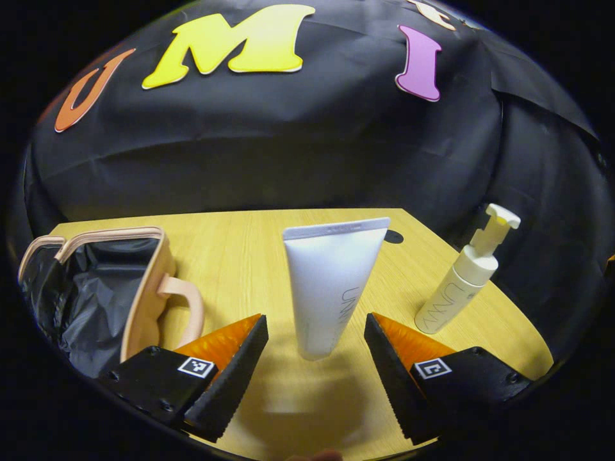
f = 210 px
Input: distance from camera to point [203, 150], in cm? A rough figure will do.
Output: 31 centimetres.
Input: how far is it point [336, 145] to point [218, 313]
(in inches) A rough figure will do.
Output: 14 inches.
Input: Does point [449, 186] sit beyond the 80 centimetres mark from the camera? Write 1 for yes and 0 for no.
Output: 0
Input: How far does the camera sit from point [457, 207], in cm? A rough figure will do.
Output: 49 centimetres.
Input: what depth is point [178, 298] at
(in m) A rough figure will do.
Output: 0.21 metres.
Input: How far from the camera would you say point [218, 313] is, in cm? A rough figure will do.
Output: 21 centimetres.
